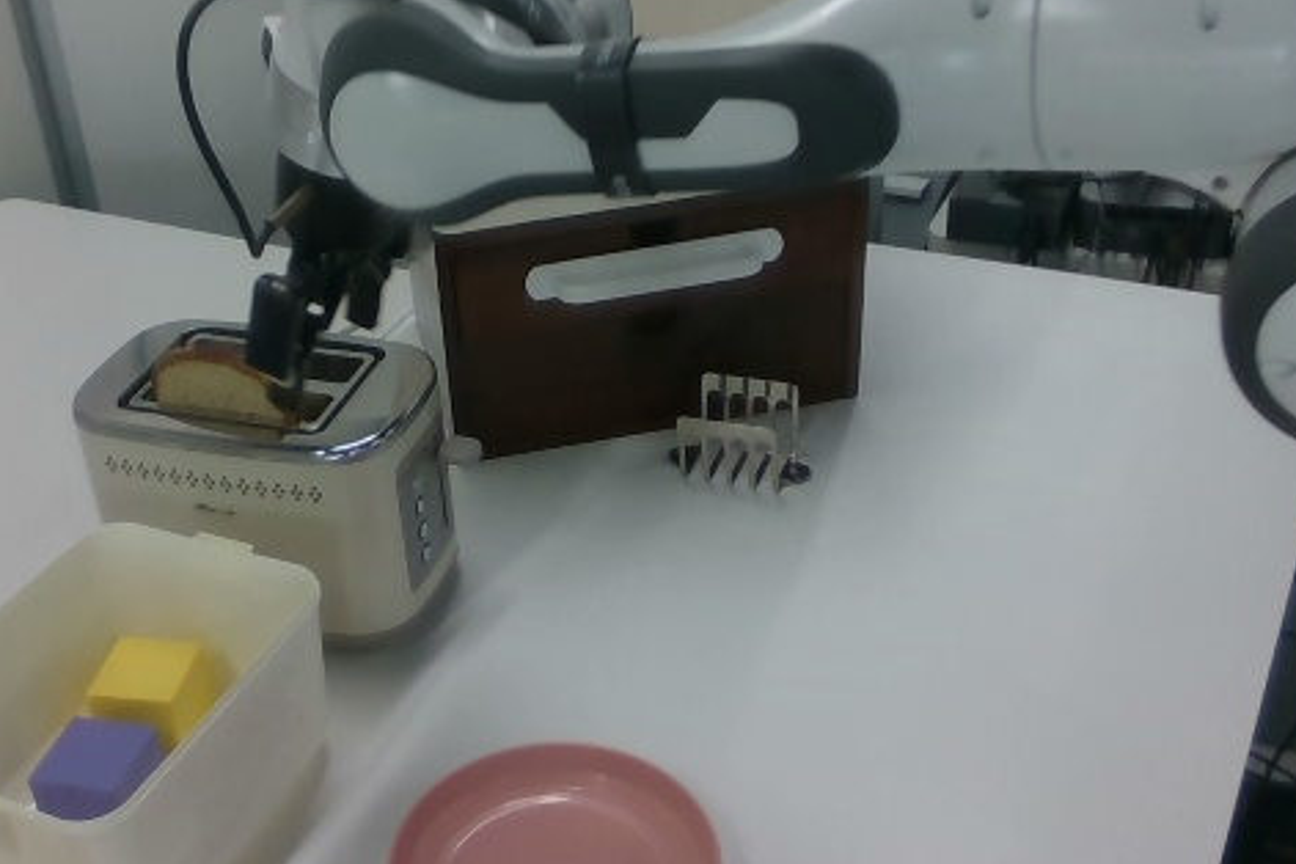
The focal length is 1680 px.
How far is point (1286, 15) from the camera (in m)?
0.60
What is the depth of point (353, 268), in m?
0.95
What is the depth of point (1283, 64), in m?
0.60
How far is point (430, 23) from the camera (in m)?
0.72
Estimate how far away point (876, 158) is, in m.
0.67
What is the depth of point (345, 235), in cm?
91.1
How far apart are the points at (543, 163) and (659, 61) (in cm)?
6.9
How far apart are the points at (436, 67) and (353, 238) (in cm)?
21.7
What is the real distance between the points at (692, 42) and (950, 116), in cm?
10.6
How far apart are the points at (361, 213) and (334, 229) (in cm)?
1.9
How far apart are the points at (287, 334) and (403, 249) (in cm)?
13.8
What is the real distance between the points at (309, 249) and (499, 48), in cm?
24.2
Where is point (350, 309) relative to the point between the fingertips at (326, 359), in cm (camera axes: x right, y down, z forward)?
1.3, -3.2, 2.7
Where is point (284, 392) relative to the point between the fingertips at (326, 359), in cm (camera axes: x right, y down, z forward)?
-1.9, 2.1, -5.3
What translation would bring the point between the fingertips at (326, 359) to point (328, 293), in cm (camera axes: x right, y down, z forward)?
0.8, -3.5, -7.4
